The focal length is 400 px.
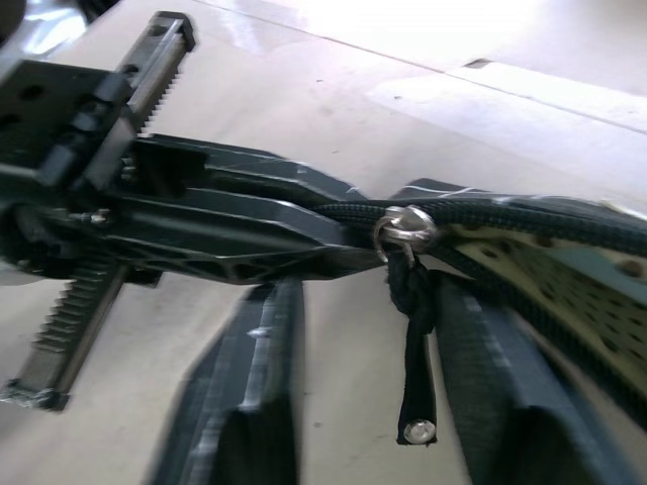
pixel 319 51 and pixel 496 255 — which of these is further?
pixel 319 51

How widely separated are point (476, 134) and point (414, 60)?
7.8cm

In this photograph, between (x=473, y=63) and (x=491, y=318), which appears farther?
(x=473, y=63)

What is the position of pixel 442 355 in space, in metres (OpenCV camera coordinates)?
(0.027, 0.024, 0.085)

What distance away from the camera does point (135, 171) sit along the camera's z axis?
0.382 ft

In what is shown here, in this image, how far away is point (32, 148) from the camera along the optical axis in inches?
3.65

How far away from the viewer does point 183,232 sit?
4.00 inches

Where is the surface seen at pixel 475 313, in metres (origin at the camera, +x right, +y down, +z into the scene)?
(0.029, 0.013, 0.073)

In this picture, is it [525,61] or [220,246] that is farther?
[525,61]

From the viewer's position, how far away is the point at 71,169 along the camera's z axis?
3.73 inches

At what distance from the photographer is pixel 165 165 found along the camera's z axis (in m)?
0.116

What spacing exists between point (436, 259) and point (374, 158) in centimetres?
14.4

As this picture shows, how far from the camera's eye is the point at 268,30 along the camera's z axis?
13.09 inches

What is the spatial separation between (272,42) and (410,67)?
12.8 centimetres

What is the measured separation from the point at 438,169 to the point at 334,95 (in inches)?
3.80

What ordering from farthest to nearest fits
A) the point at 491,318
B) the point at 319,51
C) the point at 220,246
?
the point at 319,51 → the point at 220,246 → the point at 491,318

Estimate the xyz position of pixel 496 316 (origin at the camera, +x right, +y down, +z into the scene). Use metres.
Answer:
(0.033, 0.013, 0.072)

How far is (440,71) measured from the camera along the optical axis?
0.241 metres

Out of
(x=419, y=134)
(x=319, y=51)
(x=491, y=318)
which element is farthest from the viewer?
(x=319, y=51)

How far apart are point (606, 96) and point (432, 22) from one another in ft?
0.403

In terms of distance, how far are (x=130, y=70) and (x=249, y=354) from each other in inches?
4.20

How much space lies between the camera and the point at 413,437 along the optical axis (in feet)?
0.280

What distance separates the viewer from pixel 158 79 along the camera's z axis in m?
0.125
